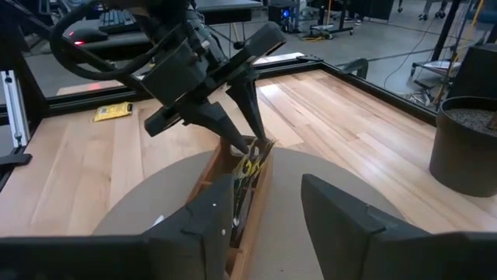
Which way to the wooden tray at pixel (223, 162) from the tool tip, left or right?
left
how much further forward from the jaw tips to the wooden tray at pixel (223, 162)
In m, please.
0.229
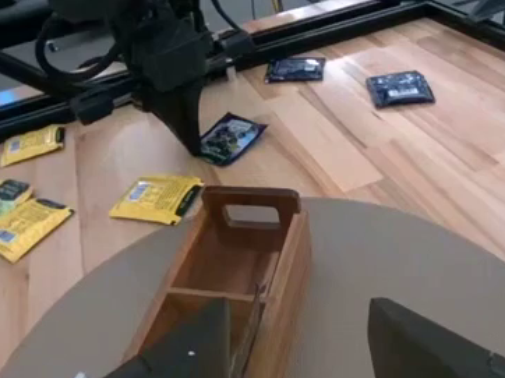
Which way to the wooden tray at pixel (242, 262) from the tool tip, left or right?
left
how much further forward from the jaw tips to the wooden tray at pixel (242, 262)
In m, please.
0.216
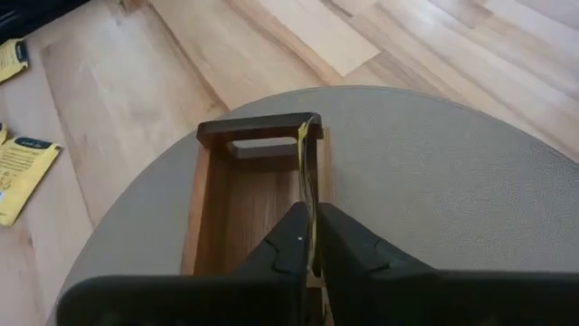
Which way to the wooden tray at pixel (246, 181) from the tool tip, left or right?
left
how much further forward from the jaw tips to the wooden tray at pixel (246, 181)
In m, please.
0.089
